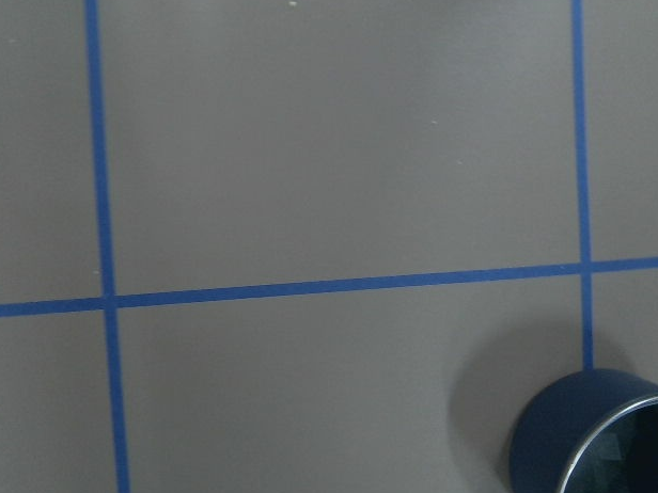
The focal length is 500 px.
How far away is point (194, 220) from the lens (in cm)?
39.5

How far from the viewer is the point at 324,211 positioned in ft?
1.336

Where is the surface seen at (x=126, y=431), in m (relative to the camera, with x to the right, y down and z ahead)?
(-0.163, 0.149, 0.396)

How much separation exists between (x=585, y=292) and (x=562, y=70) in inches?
7.62

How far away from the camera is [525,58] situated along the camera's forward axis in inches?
16.59

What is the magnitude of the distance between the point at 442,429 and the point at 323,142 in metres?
0.265

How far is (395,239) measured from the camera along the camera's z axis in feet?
1.362

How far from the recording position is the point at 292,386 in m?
0.410

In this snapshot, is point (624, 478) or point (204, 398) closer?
point (204, 398)

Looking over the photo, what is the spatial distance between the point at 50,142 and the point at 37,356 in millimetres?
167

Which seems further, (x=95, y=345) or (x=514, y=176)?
(x=514, y=176)

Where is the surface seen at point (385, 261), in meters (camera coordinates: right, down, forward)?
(0.047, 0.013, 0.415)

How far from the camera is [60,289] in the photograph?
0.386m

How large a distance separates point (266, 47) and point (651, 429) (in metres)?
0.468

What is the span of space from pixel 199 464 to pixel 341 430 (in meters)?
0.120

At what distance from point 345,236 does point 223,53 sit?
0.174 m

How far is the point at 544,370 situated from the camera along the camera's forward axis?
1.427 feet

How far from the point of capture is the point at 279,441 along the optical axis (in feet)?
1.347

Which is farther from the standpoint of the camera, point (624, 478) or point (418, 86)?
point (624, 478)

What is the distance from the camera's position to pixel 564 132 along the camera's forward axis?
0.428 metres

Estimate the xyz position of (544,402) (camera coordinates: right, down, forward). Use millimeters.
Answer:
(183, 133, 420)
